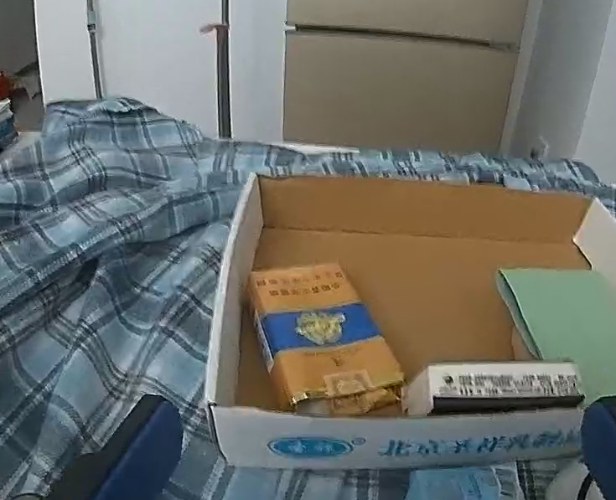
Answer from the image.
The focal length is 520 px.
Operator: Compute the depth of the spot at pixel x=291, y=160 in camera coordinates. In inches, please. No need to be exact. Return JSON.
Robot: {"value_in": 16}
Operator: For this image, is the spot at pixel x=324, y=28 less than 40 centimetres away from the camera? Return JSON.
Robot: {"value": false}
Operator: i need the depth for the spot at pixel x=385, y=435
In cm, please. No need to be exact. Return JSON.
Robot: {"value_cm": 18}
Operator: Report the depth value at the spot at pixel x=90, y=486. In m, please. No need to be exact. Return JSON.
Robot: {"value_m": 0.08}
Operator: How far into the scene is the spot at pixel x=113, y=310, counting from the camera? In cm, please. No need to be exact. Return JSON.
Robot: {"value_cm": 26}
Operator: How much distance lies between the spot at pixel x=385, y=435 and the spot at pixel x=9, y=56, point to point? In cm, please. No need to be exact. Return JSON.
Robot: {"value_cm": 369}
